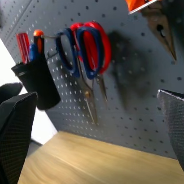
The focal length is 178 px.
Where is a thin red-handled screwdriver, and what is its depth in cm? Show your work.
Pixel: (22, 46)
Opposite edges: (21, 33), (27, 62)
Apparent span = √((27 − 21)² + (62 − 33)²) = 30 px
Actual span ≈ 6.1 cm
Distance = focal length × actual span ÷ apparent span = 178 × 6.1 ÷ 30 = 36.2 cm
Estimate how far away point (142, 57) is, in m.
0.25
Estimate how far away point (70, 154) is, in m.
0.51
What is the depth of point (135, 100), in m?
0.31
